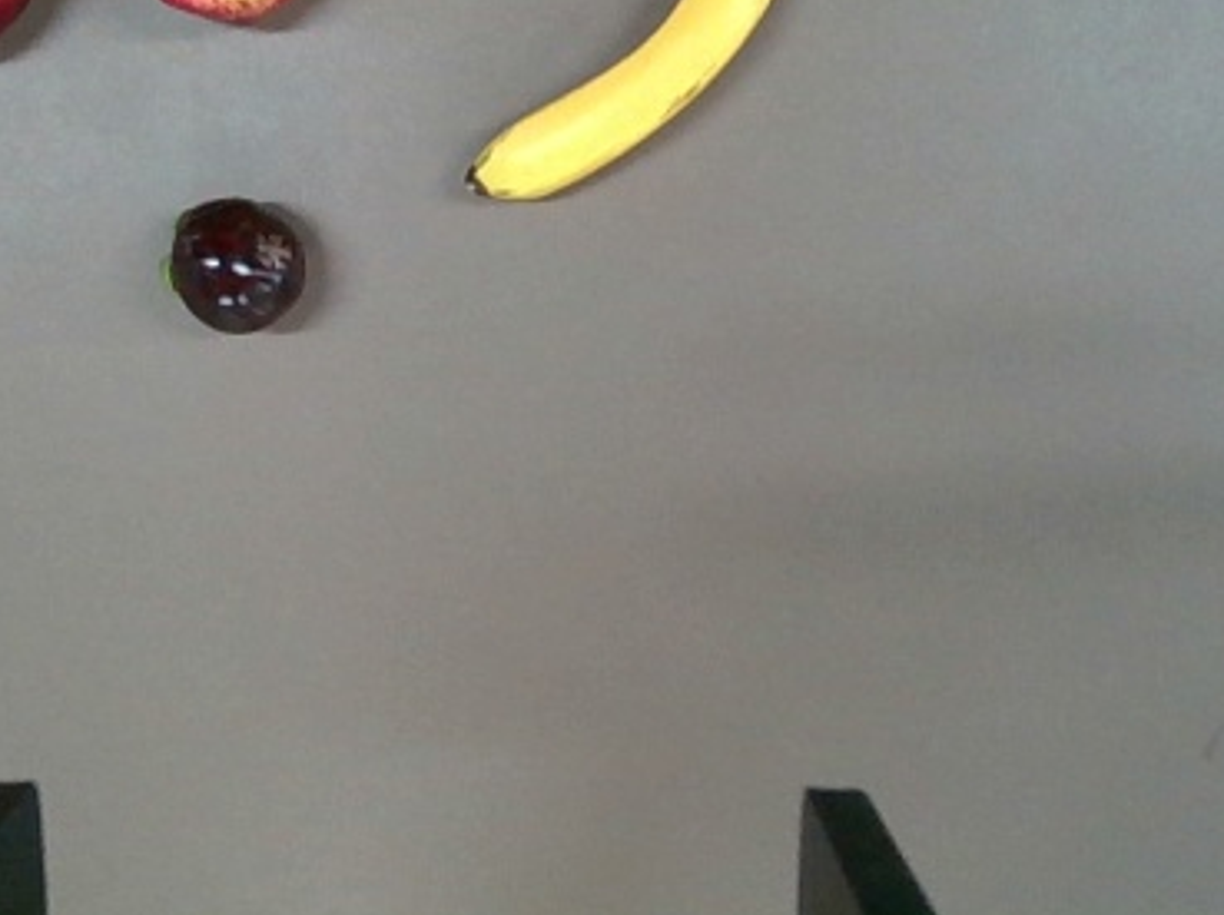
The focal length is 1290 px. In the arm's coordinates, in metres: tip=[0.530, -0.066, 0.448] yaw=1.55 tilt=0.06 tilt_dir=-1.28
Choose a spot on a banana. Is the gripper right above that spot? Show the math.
Banana: at (628, 104)
Spot straight below the gripper: (532, 398)
Gap right in the image ≈ 0.046 m
Gap up in the image ≈ 0.133 m
Image right, in the arm's axes = (cos(yaw), sin(yaw)) = (cos(1.55), sin(1.55)) = (0.021, 1.000)
Image up, in the arm's axes = (-sin(yaw), cos(yaw)) = (-1.000, 0.021)
Move = gap right × image right + gap up × image up = 0.046 × (0.021, 1.000) + 0.133 × (-1.000, 0.021) = (-0.132, 0.049) m
Goal = tip + move = (0.530, -0.066) + (-0.132, 0.049) = (0.398, -0.017) m
Length of the move = √((-0.132)² + 0.049²) = 0.141 m
Lined up (within 0.02 m)? 0.141 ≥ 0.02, so no
